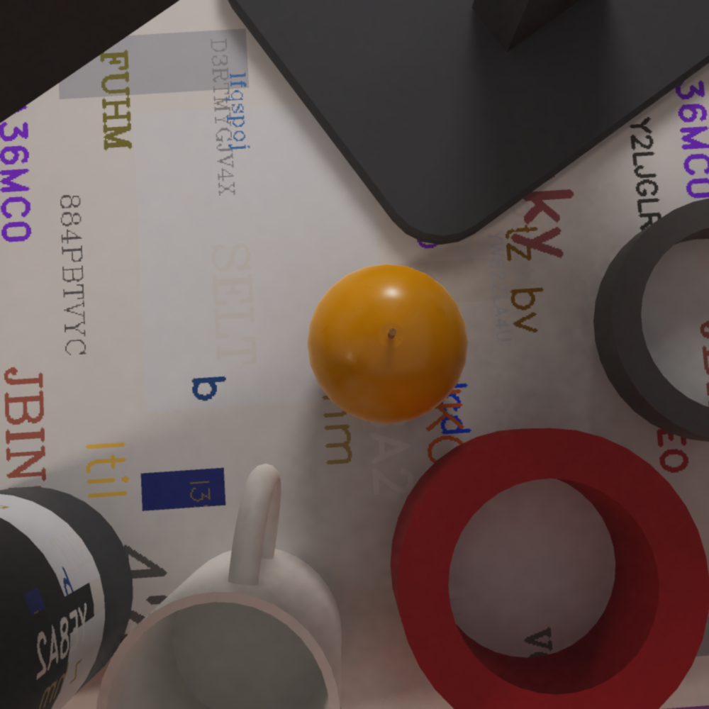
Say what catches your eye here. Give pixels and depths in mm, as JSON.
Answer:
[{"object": "mug", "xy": [233, 635], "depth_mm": 334}]

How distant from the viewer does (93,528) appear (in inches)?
12.64

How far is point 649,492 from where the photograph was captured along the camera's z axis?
298mm

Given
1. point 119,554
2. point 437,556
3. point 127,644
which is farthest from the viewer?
point 119,554

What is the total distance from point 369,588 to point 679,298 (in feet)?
0.595

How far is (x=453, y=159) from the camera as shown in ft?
1.142

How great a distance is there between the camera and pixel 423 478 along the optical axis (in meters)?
0.332

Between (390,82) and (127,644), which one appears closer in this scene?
(127,644)

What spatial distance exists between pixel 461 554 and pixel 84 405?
0.561 feet

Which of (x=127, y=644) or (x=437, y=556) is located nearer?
(x=127, y=644)

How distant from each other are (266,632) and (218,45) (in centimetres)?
25.4

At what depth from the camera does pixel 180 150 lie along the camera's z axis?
357 millimetres

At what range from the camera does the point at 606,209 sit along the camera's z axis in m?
0.357

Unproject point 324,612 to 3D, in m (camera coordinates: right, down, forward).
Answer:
(-0.011, 0.091, 0.290)

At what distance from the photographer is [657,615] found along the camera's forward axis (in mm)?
294

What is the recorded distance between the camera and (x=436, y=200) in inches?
13.63

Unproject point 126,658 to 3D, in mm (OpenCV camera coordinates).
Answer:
(-70, 93, 250)

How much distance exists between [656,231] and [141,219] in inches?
8.52
